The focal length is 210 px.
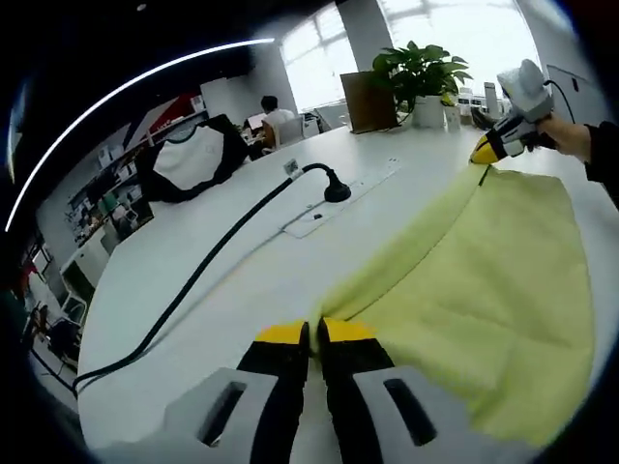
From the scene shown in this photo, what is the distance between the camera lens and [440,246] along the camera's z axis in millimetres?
145

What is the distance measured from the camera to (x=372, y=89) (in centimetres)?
62.2

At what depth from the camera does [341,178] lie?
0.343 metres

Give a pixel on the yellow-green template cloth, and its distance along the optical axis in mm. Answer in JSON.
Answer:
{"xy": [484, 261], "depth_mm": 113}

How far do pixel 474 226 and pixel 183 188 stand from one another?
0.776 metres

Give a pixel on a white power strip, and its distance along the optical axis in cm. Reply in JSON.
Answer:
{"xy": [314, 222], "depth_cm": 24.0}

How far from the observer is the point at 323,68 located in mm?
2549

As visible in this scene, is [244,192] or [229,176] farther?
[229,176]

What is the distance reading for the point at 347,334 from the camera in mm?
86

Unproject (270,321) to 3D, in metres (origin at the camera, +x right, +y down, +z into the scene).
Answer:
(-0.035, 0.070, 0.140)

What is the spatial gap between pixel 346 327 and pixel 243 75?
574.5 centimetres

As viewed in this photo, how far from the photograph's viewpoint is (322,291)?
153mm

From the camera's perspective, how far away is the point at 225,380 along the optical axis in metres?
0.050

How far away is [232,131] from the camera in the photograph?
729 mm

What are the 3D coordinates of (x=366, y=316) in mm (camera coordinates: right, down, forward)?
(31, 55, 116)

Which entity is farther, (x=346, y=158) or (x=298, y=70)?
(x=298, y=70)

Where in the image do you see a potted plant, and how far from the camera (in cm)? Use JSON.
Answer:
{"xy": [416, 72], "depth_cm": 50.2}

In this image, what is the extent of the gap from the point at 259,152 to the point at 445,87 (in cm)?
243.6

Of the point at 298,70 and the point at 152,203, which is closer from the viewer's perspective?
the point at 152,203

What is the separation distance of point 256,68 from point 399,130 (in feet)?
16.132

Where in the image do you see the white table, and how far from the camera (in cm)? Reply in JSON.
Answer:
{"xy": [222, 280], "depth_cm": 19.2}
